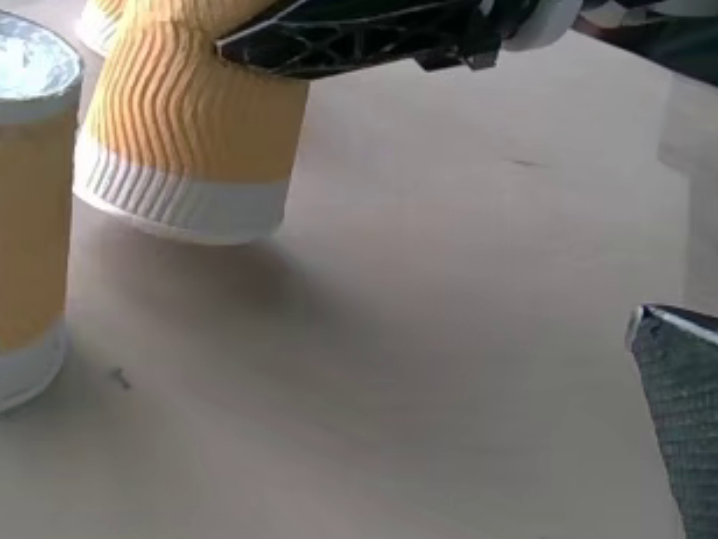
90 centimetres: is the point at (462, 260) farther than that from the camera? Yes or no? no
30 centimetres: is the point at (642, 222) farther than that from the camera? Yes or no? yes
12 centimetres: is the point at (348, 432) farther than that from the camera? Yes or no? yes
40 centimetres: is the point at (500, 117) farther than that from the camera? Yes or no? yes
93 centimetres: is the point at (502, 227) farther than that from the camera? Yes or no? no
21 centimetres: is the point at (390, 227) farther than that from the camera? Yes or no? yes
